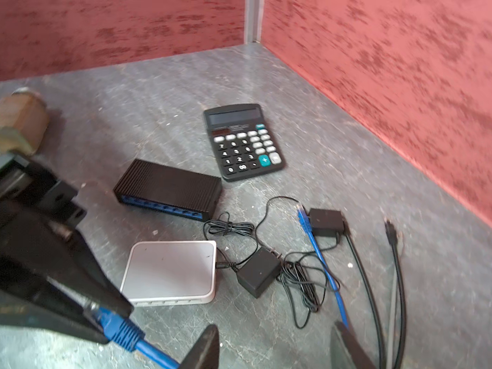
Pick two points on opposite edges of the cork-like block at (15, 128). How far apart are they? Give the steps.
Real size ~ 11.0 cm
Edge pixels: (0, 152), (38, 94)
Apparent size = sqrt((38 - 0)**2 + (152 - 94)**2) = 69 px
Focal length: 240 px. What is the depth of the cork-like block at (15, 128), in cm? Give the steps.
Depth = focal length * real size / apparent size = 240 * 11.0 / 69 = 38.3 cm
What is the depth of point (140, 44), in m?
0.628
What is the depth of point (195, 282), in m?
0.281
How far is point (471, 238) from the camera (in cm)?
40.9
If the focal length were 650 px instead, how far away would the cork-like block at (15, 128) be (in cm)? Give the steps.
Depth = focal length * real size / apparent size = 650 * 11.0 / 69 = 103.6 cm
